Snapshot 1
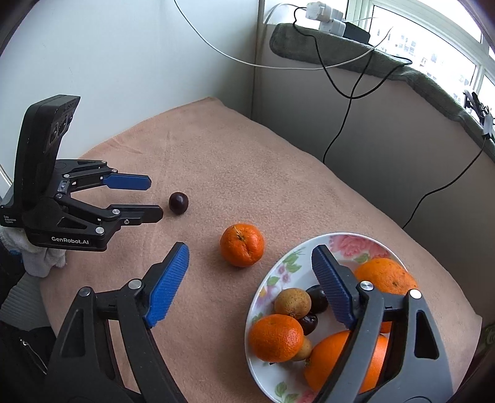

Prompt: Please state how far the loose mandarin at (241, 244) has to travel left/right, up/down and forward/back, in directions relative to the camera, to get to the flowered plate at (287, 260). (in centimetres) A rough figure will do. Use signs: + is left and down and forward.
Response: (-4, 1, -1)

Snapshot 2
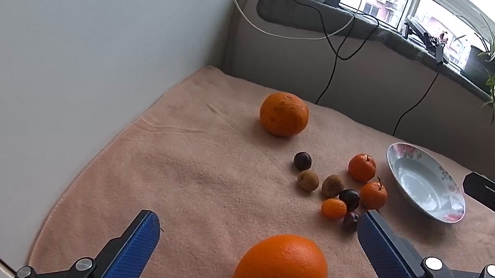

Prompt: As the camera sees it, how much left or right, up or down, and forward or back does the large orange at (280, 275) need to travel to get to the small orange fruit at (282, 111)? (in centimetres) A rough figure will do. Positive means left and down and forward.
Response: (-2, -13, 20)

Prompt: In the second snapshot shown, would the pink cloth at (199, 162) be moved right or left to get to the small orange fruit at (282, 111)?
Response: right

